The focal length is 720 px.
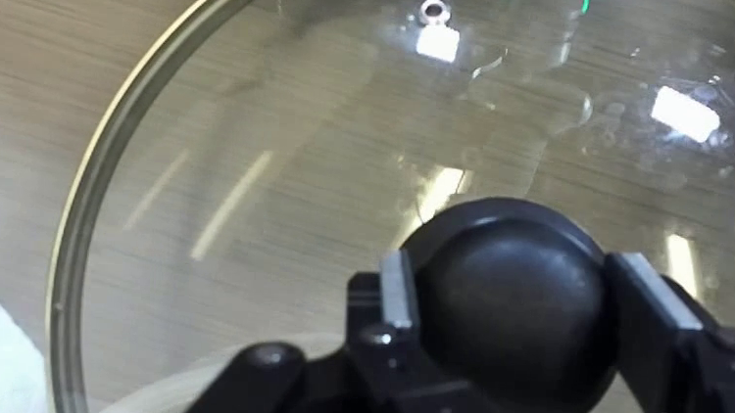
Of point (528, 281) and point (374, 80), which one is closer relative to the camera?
point (528, 281)

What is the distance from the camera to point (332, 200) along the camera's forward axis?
0.909ft

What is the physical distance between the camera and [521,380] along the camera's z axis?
149 mm

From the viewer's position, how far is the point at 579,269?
154mm

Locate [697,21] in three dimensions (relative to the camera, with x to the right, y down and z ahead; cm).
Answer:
(10.9, -6.2, 23.9)

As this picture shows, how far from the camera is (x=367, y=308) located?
0.144m

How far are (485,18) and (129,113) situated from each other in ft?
0.397

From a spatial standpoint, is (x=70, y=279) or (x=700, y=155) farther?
(x=700, y=155)

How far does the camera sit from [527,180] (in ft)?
0.877

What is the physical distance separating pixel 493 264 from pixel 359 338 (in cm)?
4.2

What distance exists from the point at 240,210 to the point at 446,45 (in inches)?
4.04

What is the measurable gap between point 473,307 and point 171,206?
0.173 m

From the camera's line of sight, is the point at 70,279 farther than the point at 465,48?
No

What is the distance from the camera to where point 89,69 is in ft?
0.909

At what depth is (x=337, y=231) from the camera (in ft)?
0.928

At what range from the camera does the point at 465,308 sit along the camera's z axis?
0.499ft

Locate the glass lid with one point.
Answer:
(295, 129)

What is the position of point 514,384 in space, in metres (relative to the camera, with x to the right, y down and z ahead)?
(0.031, 0.037, 0.149)
